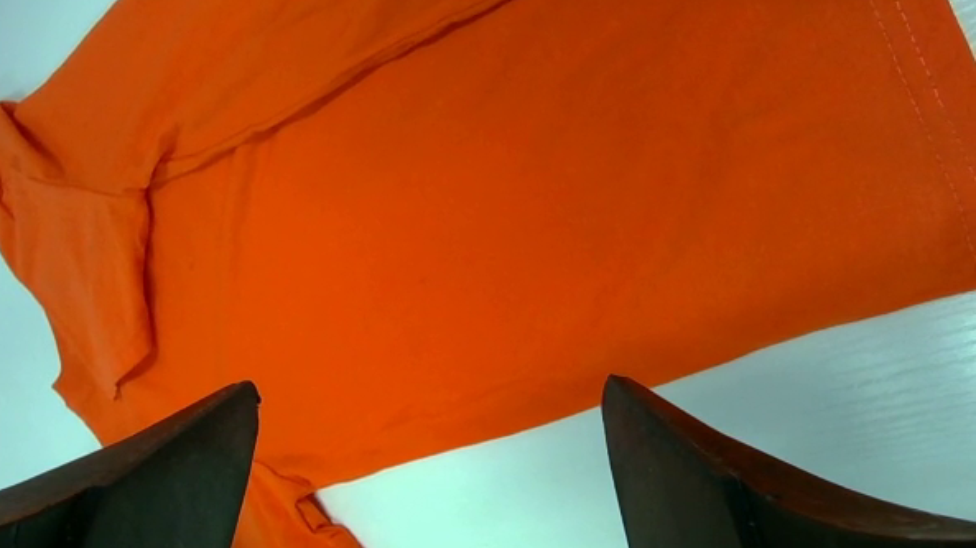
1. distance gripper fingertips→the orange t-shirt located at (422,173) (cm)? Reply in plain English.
approx 17.9cm
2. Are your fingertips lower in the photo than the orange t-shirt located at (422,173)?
yes
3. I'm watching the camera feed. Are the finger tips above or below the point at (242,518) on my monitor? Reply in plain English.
In the shot, the finger tips are above the point at (242,518).
